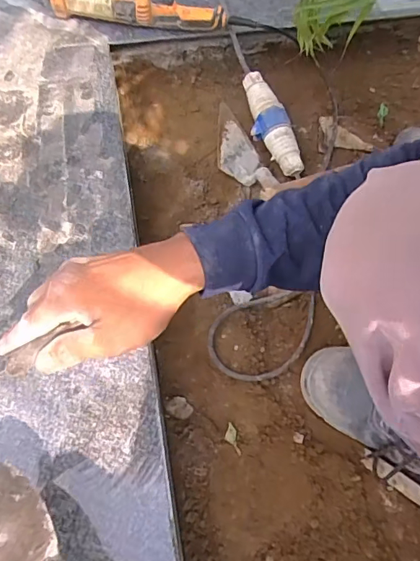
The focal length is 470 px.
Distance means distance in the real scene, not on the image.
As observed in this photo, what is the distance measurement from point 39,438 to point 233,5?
2.668 feet

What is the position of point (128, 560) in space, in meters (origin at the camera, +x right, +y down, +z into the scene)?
(-0.073, 0.248, 0.440)

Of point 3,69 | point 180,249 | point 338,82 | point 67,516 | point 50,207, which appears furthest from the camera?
point 338,82

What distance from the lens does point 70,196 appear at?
632 mm

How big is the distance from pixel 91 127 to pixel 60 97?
95 mm

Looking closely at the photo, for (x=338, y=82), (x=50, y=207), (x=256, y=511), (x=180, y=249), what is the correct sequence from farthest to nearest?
(x=338, y=82) > (x=50, y=207) > (x=256, y=511) > (x=180, y=249)

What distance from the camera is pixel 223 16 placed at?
777 millimetres

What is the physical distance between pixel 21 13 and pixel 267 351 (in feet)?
2.54

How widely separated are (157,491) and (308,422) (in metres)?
0.23

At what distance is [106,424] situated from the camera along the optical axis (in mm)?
495

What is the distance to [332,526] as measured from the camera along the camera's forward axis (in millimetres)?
551

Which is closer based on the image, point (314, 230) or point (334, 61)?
point (314, 230)

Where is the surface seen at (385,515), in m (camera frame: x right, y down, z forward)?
(0.202, 0.268, 0.569)

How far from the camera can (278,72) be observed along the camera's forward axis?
34.82 inches

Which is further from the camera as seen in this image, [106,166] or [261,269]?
[106,166]

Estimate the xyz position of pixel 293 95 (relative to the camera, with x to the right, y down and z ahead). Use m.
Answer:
(0.158, -0.350, 0.863)

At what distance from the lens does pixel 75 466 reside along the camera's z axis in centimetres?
47.4

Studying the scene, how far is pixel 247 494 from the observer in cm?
54.9

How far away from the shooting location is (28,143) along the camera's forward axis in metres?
0.68

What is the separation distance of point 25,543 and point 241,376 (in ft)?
1.04

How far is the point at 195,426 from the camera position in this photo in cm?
57.9

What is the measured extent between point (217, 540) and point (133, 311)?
0.33 m

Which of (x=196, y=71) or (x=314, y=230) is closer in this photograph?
(x=314, y=230)
